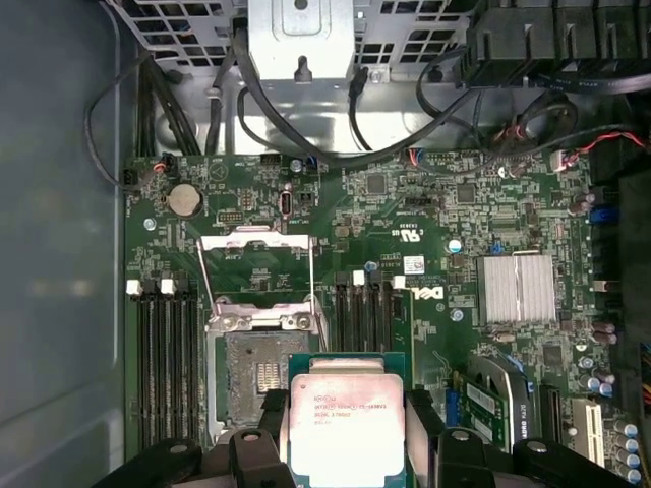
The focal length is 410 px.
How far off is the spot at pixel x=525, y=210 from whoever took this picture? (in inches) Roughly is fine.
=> 10 inches
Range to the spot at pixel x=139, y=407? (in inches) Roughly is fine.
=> 10 inches
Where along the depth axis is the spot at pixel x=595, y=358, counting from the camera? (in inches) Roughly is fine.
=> 10 inches
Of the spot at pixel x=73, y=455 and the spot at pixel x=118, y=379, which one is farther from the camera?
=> the spot at pixel x=118, y=379
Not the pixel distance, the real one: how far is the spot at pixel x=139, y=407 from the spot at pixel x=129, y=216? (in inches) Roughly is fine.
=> 5 inches
